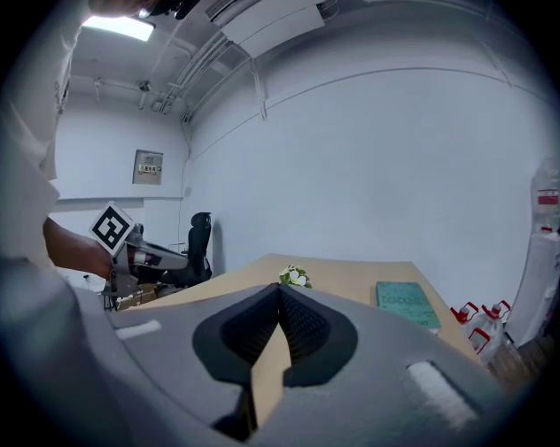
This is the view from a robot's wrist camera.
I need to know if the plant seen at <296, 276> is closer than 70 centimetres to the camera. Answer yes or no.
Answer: yes
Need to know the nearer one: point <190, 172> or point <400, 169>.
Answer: point <400, 169>
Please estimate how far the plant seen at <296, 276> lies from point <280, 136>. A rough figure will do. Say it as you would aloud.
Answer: one hundred six centimetres
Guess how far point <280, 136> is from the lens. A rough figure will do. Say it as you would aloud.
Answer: ninety-nine centimetres
